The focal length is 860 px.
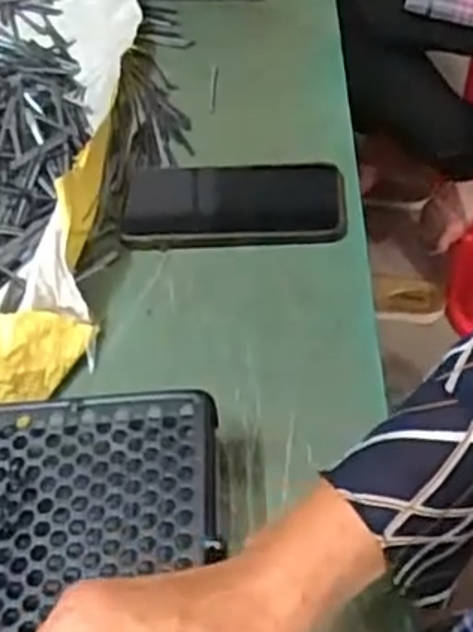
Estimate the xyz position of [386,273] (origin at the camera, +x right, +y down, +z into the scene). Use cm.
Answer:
(24.2, -7.2, 138.1)

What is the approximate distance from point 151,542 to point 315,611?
0.110 metres

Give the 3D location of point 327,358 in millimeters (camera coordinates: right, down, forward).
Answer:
(57, 25, 551)

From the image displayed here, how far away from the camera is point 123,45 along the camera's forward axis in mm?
759

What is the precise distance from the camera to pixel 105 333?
1.900 feet

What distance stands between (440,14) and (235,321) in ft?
1.734

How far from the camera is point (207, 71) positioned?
771 millimetres

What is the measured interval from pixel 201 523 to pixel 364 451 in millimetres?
99

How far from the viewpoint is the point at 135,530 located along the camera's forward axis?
1.404ft

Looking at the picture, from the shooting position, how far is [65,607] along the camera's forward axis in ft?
1.064

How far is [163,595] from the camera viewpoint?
0.331 metres

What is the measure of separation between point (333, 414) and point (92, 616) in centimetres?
24.0

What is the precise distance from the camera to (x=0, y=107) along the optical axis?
0.706 metres

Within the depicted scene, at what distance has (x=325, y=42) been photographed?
0.773 metres

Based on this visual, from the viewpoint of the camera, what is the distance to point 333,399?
53.5cm

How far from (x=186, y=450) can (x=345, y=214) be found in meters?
0.246

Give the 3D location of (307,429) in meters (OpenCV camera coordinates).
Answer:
(0.043, 0.066, 0.527)

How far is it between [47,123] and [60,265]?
0.190 metres
